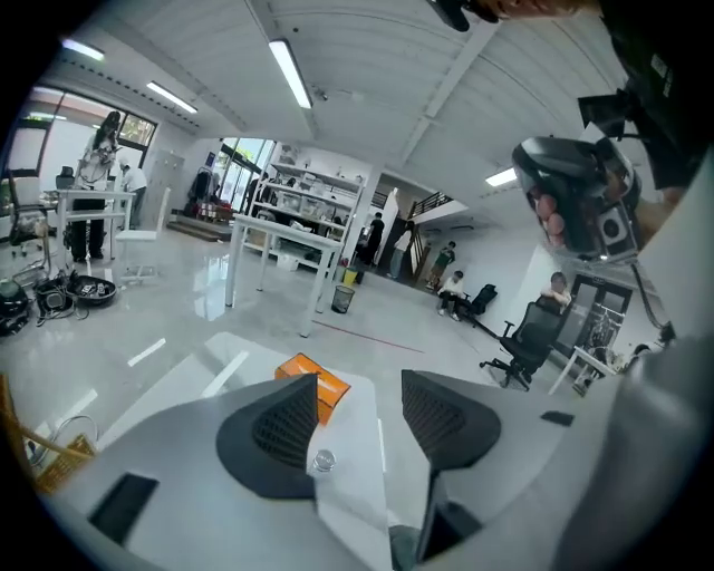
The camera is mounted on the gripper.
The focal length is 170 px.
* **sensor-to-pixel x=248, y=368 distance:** 1.2 feet
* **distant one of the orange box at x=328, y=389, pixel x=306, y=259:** pixel x=306, y=259
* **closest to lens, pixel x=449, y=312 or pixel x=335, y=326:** pixel x=335, y=326
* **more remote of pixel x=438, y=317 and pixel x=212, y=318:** pixel x=438, y=317
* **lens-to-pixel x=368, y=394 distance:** 1.4 feet
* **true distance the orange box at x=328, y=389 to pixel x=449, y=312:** 13.7 feet
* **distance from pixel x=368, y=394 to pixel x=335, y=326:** 3.9 feet
